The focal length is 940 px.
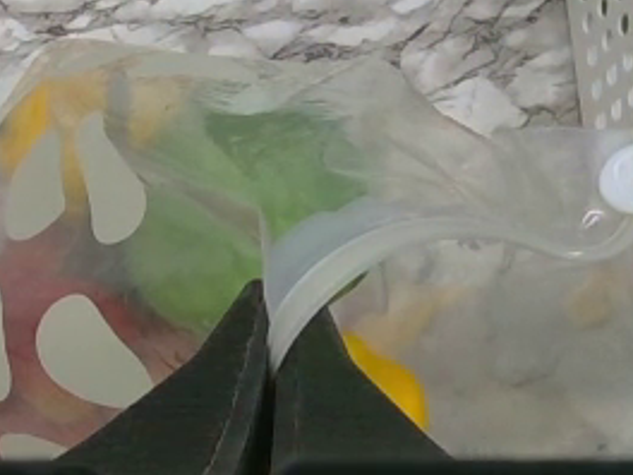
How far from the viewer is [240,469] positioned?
0.261 feet

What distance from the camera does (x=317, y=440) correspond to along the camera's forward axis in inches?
3.36

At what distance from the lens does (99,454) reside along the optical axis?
0.083 m

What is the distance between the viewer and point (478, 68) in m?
0.409

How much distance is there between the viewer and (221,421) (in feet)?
0.298

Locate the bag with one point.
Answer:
(176, 219)

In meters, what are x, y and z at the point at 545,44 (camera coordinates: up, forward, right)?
(0.087, 0.416, 0.103)

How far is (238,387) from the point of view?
0.328 feet

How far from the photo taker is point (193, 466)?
8.0 cm

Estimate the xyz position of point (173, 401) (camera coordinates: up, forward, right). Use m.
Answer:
(-0.016, 0.096, -0.014)

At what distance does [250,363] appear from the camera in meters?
0.108
